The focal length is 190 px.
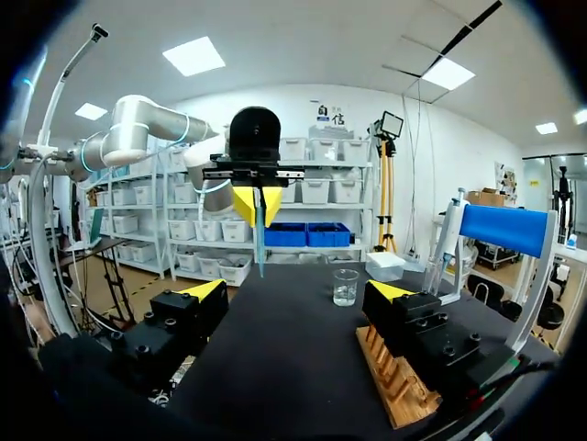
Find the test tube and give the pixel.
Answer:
(261,246)

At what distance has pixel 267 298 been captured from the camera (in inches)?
19.79

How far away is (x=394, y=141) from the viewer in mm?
2315

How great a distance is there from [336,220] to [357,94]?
5.958 ft

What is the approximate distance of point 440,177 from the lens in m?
2.35

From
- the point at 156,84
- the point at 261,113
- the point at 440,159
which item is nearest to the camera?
the point at 261,113

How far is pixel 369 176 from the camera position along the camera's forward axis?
2.11 metres

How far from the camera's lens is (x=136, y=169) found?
2.03m

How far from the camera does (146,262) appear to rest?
211.9 centimetres

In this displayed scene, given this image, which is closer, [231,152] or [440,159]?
[231,152]

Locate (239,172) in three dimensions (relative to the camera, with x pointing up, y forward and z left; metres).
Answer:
(0.051, 0.223, 0.069)

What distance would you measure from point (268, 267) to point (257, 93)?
2503mm

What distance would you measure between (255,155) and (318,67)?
2.40m

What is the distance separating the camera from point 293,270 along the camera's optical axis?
0.71m

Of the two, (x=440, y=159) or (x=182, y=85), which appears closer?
(x=182, y=85)

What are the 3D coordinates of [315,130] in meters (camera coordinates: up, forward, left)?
(1.073, 2.314, -0.228)

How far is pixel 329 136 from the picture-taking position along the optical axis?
2.31 metres

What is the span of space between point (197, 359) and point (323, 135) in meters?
2.49

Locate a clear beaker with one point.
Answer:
[346,288]
